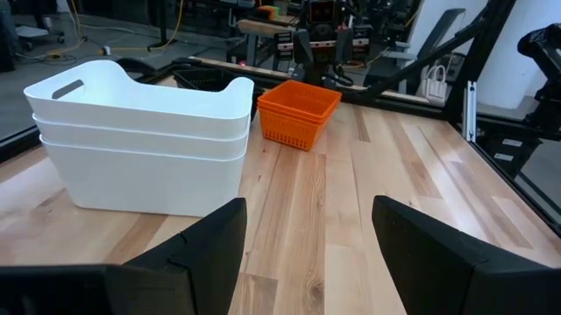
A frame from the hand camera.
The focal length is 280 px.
How far does pixel 422,158 sit from pixel 526,244 in millimetres?
Answer:
209 mm.
So how far away from us is pixel 179,17 in this picture in millimetres?
Answer:
4453 mm.
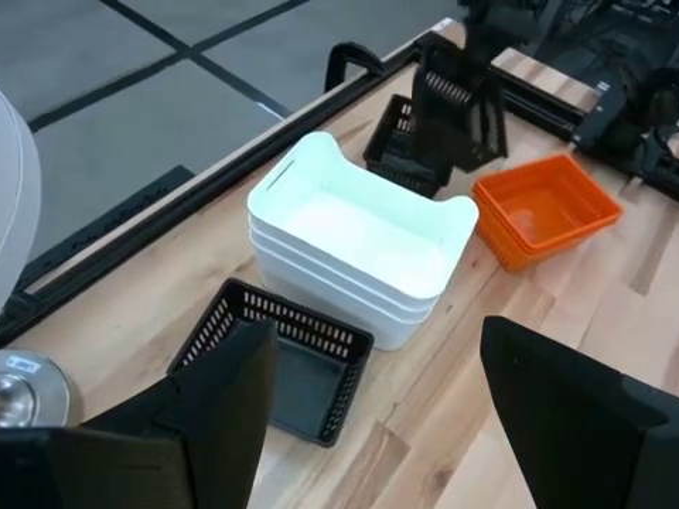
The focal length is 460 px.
How far does pixel 355,51 sit from pixel 674,484 in millimetres?
Answer:
785 mm.
So how far away from us is pixel 480,248 in this picture in millimetres?
Answer:
591 mm.
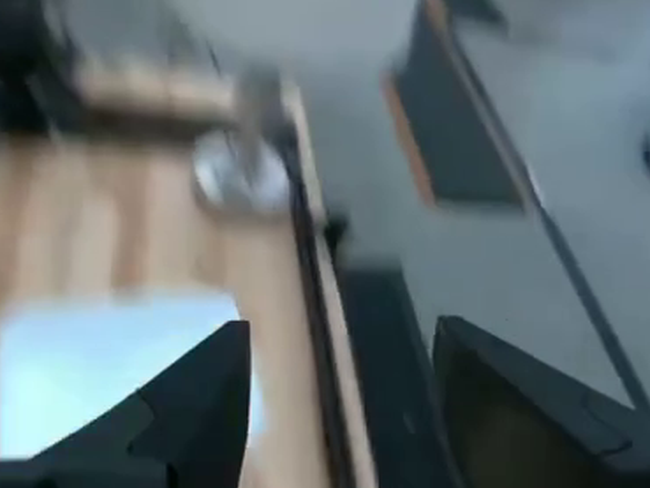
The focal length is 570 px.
How far does pixel 379,136 sit from pixel 32,377 in millimetres?
Answer:
2266 mm.
So how far away from us is pixel 379,136 in this picture in millimetres?
Answer:
2559 mm.
